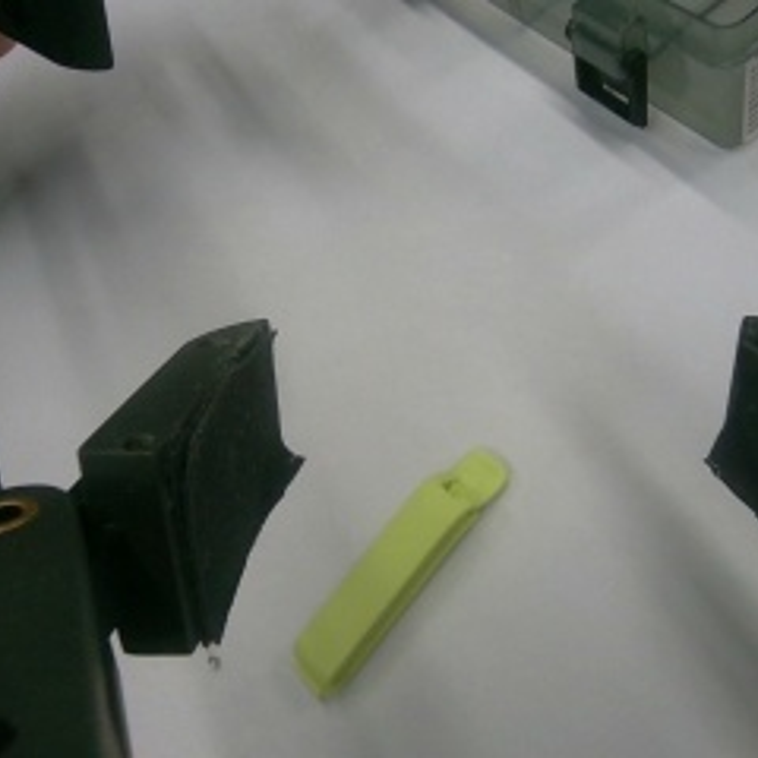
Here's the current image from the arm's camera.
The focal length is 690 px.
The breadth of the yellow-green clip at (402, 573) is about 0.015 m.
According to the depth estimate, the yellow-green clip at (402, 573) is 0.156 m from the camera.
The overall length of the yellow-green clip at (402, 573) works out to 0.068 m.
